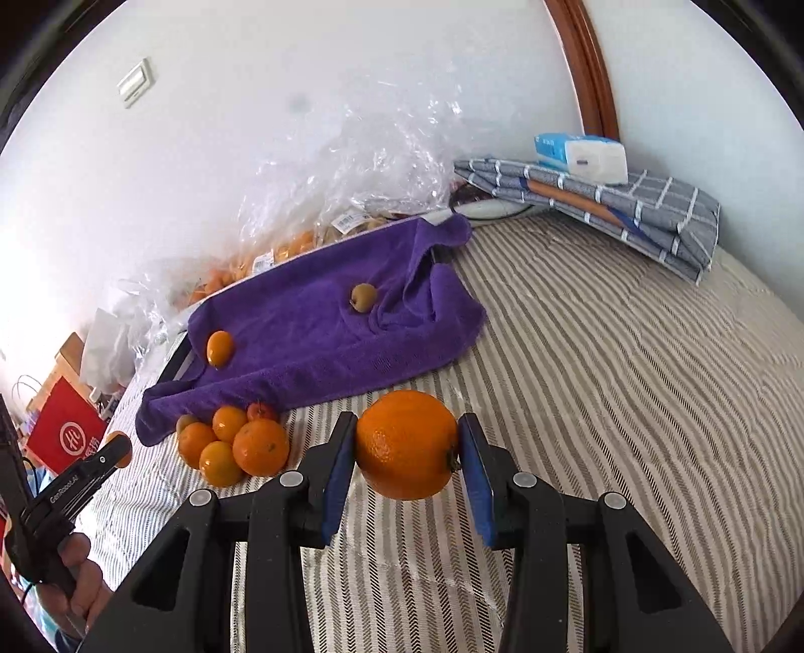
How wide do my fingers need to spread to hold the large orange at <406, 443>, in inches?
1.4
